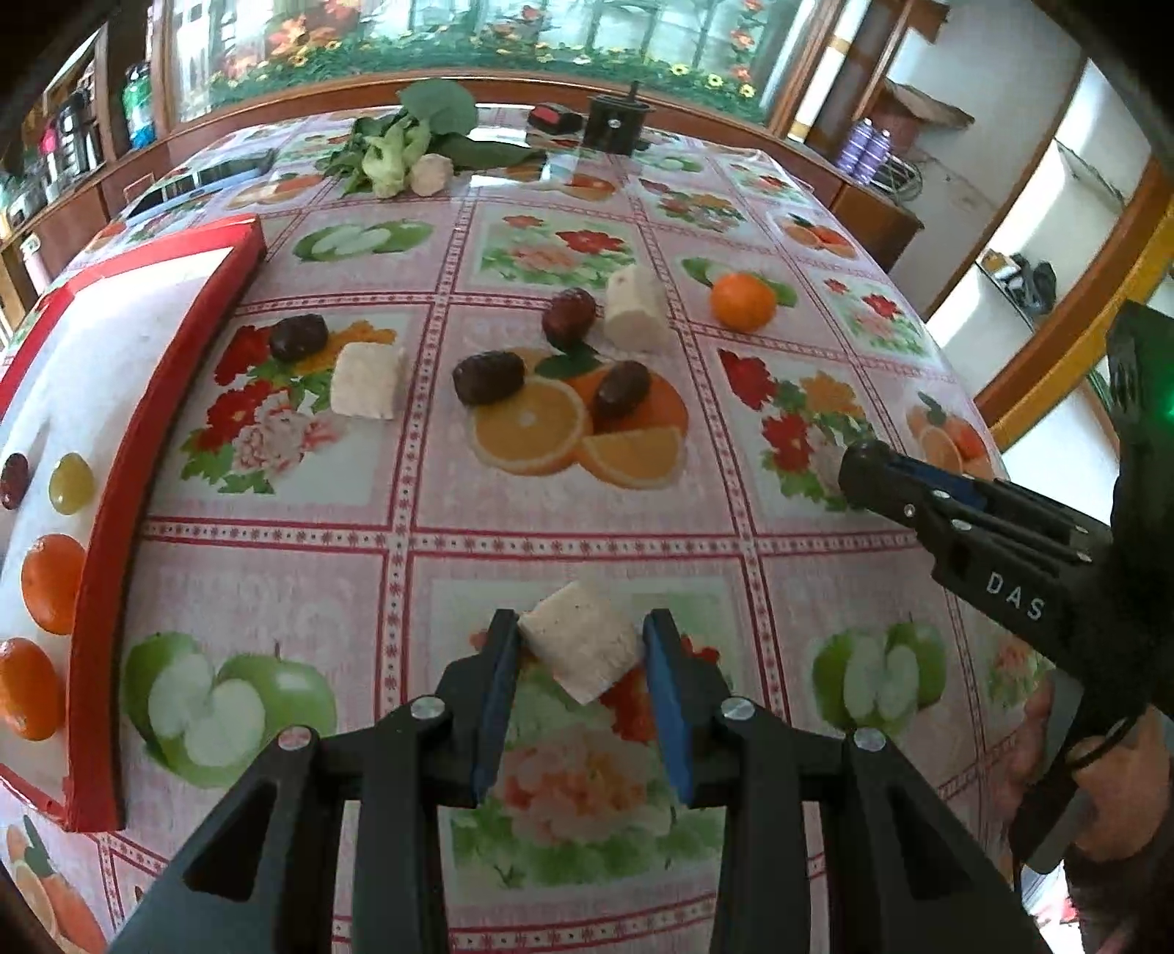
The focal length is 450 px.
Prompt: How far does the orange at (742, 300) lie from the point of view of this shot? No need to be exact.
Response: The depth is 20 cm.

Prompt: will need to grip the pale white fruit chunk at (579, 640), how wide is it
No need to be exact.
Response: Around 2 cm across.

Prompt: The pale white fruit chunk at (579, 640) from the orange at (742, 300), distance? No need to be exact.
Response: The distance is about 19 cm.

